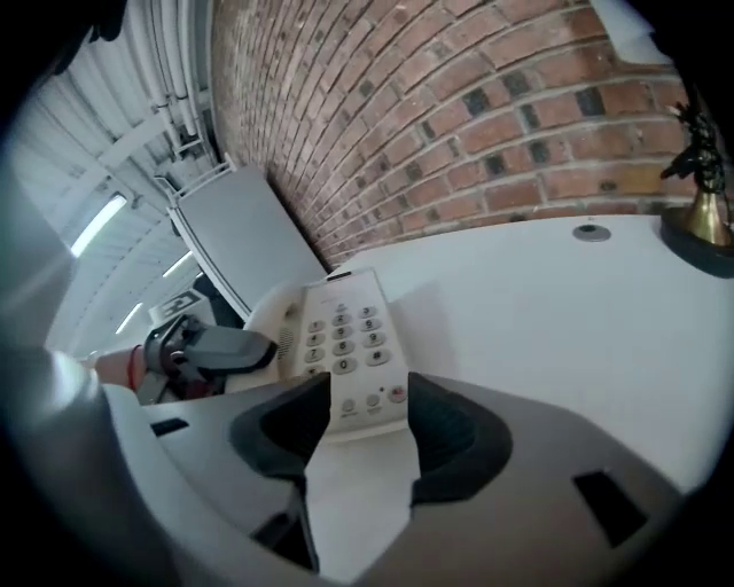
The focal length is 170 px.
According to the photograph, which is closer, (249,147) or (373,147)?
(373,147)

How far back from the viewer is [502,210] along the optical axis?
266 mm

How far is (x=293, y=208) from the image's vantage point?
3.108 ft

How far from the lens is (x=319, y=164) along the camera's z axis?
53.9 cm

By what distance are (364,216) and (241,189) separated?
0.746 m

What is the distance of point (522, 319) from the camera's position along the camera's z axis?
13.1cm

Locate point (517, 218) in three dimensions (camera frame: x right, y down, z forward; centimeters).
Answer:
(28.9, -14.0, 25.3)

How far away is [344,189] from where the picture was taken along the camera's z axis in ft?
1.804

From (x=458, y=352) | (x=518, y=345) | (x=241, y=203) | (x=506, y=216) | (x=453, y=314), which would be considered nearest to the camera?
(x=518, y=345)

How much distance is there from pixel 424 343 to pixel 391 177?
41.5 cm

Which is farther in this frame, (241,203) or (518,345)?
(241,203)

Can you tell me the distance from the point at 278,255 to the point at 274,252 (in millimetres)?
23

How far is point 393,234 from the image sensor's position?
0.536 meters

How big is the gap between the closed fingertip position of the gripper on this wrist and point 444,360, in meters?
0.095

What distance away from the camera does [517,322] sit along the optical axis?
0.132m

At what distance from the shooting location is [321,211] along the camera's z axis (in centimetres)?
75.2

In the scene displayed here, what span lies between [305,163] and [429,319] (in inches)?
29.26

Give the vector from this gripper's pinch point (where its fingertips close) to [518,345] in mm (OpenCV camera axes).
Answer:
(138, -7, 10)

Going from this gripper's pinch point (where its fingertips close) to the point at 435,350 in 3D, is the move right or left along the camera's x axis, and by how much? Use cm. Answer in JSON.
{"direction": "right", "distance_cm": 7.9}

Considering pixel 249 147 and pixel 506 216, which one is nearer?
pixel 506 216

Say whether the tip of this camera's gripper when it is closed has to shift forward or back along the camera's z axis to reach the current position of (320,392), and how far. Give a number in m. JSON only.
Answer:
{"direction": "back", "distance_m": 0.023}

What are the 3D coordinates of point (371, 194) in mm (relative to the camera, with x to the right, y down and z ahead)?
(14, -298, 487)

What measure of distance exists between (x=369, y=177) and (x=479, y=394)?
0.537 metres

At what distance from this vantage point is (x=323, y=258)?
1.116m

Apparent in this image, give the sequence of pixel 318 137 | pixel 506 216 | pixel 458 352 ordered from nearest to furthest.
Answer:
pixel 458 352, pixel 506 216, pixel 318 137

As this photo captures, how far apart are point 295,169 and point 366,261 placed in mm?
574

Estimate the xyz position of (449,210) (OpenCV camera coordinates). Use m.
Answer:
(0.190, -0.187, 0.353)
